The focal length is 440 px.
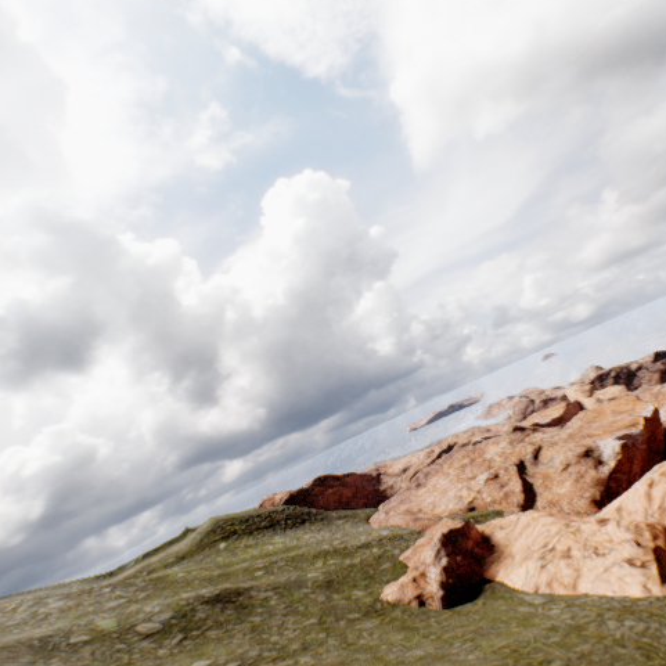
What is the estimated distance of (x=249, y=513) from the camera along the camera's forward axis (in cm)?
6777

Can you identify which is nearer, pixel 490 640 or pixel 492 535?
pixel 490 640

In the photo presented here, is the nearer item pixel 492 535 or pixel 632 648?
pixel 632 648

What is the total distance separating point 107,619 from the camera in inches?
999

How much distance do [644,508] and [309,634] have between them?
73.1ft

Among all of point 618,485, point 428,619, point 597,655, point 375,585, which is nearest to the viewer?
point 597,655

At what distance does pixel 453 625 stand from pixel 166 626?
50.6ft

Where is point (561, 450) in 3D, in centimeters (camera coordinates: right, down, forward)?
(2604, 1377, 4929)

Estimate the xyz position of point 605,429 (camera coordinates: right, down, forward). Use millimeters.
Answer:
(33465, 12284, 53038)

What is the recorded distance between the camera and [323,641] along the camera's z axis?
2163 centimetres

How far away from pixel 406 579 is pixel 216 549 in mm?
34782

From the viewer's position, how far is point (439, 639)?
19.3 metres

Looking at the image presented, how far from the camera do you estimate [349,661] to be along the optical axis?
726 inches

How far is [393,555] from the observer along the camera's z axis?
118 ft

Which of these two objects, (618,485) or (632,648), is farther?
(618,485)

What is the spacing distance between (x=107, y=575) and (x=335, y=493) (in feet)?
134

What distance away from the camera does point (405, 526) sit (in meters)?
46.1

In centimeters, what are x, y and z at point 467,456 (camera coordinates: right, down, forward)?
(2266, 2128, 7320)

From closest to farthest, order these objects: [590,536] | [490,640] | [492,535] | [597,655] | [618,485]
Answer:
[597,655], [490,640], [590,536], [492,535], [618,485]

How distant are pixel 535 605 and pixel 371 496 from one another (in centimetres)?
5923

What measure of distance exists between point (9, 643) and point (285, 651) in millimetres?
13416

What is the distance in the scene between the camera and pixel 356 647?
20149 millimetres

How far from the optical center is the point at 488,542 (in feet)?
114
